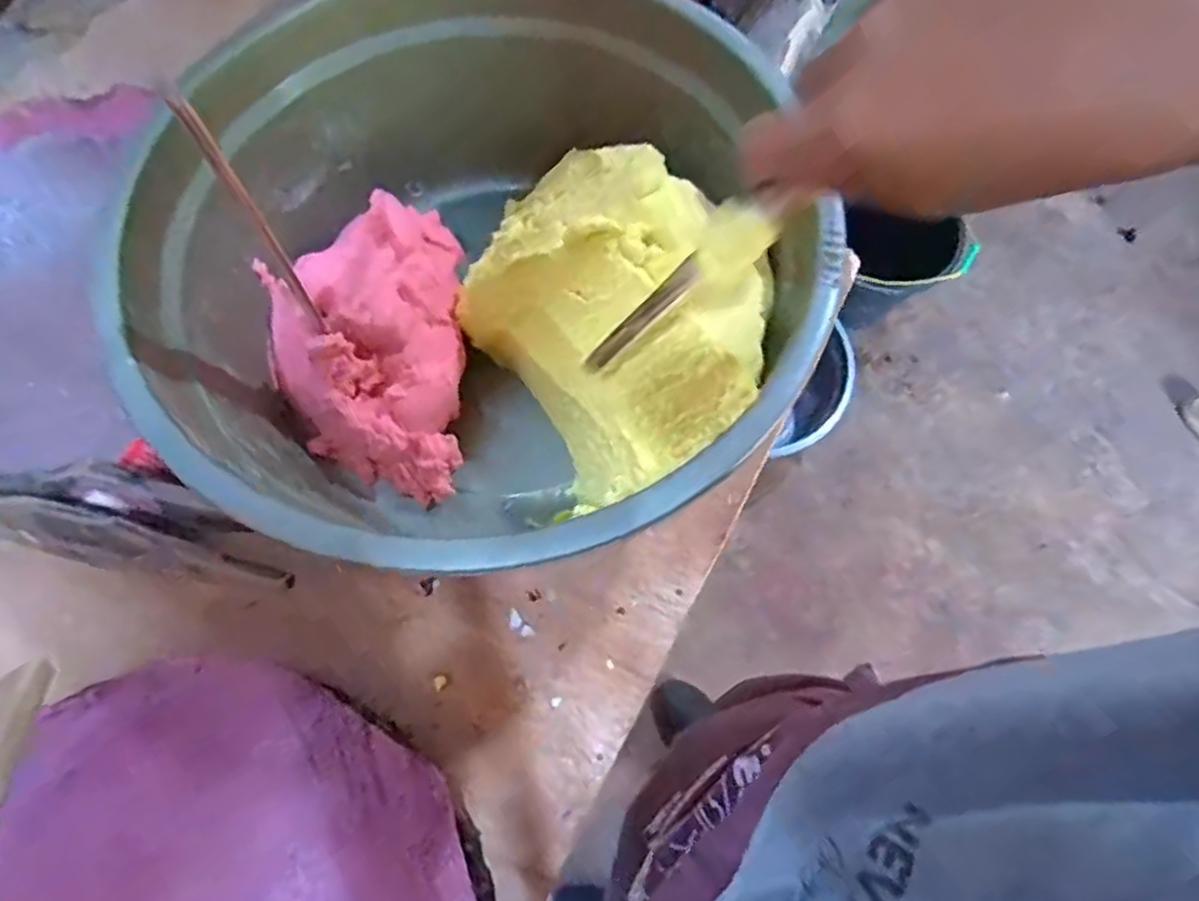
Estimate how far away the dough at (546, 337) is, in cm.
45.9
